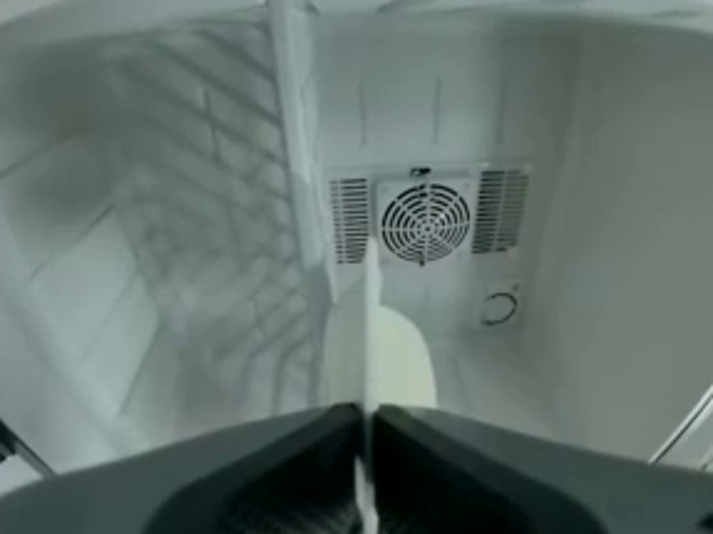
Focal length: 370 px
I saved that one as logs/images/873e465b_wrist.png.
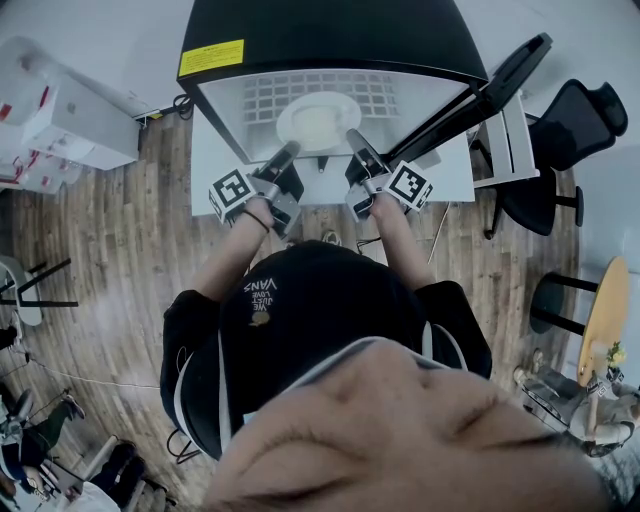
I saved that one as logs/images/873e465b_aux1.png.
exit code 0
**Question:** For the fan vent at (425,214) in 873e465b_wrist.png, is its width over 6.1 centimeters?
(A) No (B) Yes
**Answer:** (B)

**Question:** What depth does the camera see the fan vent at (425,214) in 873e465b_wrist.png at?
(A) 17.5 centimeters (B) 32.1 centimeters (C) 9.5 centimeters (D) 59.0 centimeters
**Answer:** (B)

